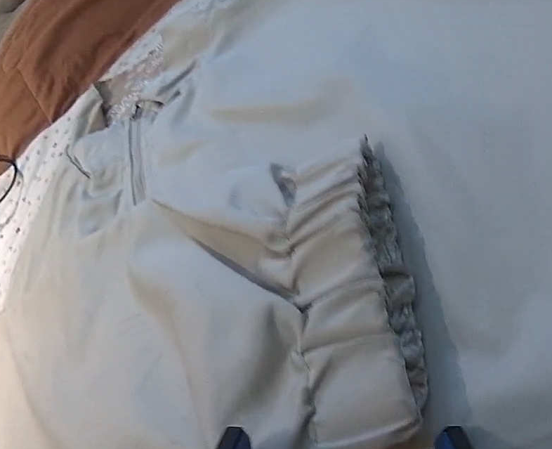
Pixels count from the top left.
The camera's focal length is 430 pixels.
Q1. Camera-to-ruched elastic cuff seen at column 366, row 324 range? I need it in millimeters.
A1. 119

Q2. Does point column 261, row 98 or point column 3, row 219 sit farther from the camera?
A2. point column 3, row 219

Q3. Depth reading at point column 388, row 345? I need it in millimeters.
A3. 113

Q4. quick check: point column 454, row 345 or point column 46, row 237 closer to cam?
A4. point column 454, row 345

